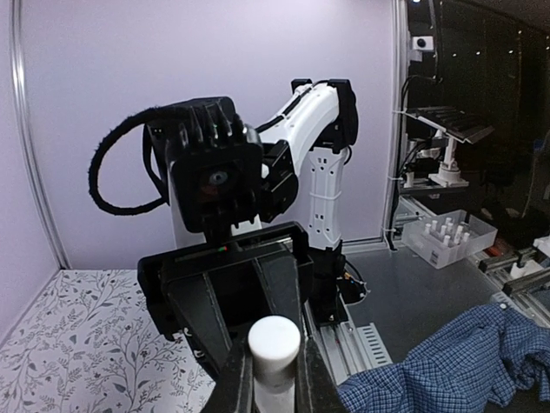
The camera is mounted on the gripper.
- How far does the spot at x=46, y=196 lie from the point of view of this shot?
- 70.8 cm from the camera.
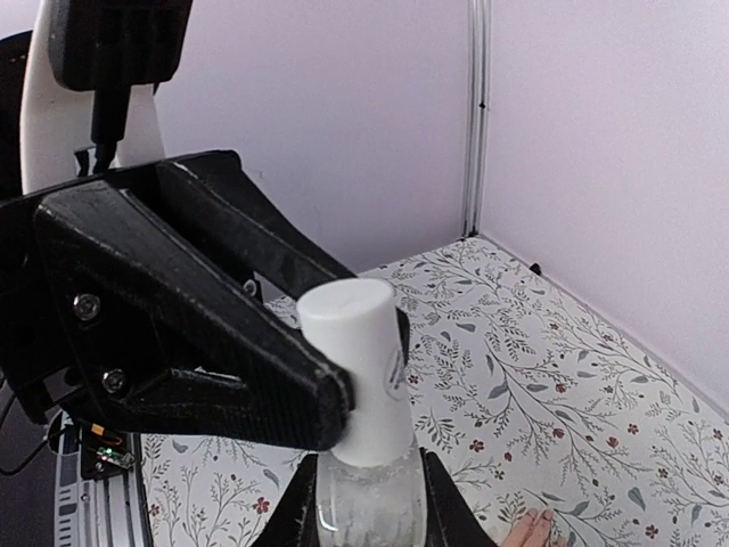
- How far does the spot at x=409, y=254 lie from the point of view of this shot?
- 83.4 cm from the camera.
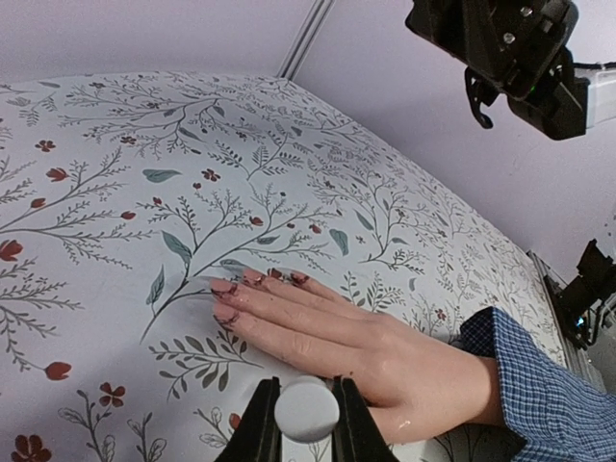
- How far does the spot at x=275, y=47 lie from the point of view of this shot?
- 66.6 cm from the camera.
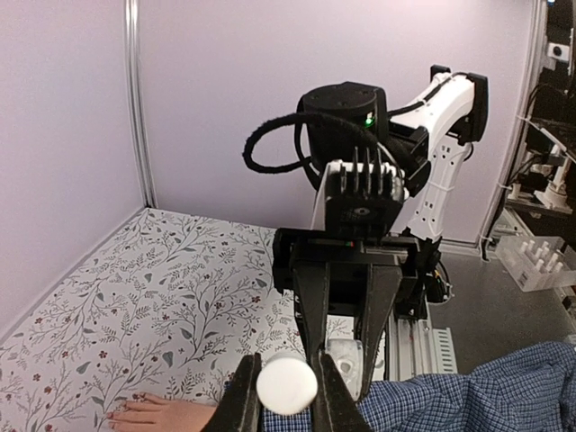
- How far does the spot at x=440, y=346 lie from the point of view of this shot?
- 48.0 cm from the camera.
